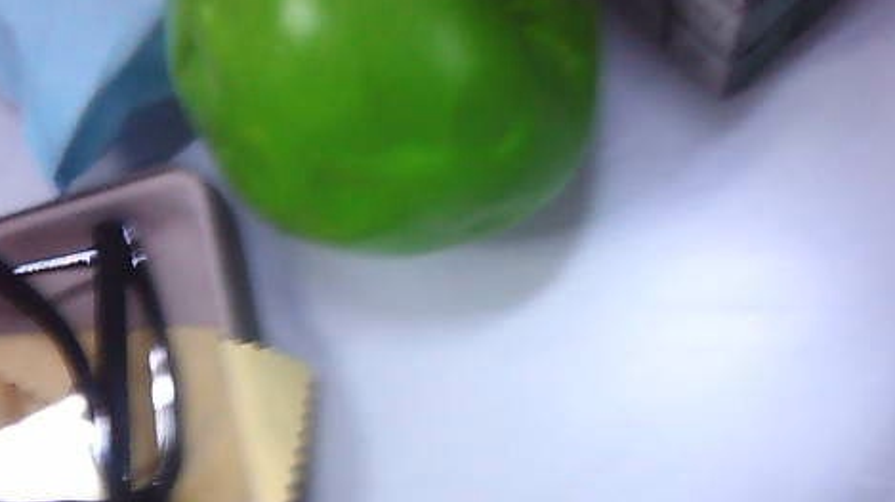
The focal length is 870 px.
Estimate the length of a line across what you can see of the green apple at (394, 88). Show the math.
Real size ~ 7.4 cm
Edges: (176, 88), (596, 88)
Size in the image = 596 - 176 = 420 px
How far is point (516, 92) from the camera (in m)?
0.137
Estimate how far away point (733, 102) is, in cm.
19.0
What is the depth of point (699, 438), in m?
0.181
